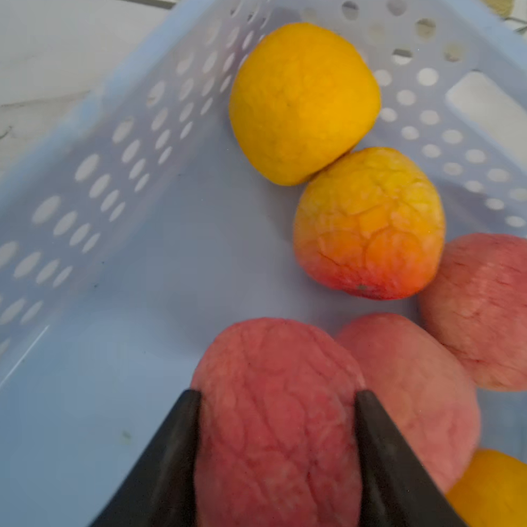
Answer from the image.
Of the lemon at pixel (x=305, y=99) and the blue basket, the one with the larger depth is the blue basket.
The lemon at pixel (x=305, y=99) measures 2.3 in across.
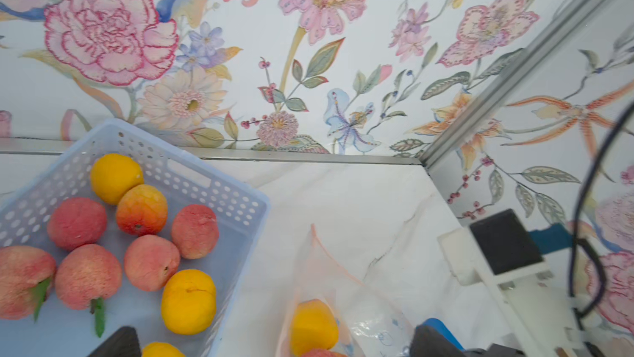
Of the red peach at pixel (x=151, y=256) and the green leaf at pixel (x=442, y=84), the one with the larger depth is the green leaf.
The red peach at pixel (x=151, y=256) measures 2.2 in across.
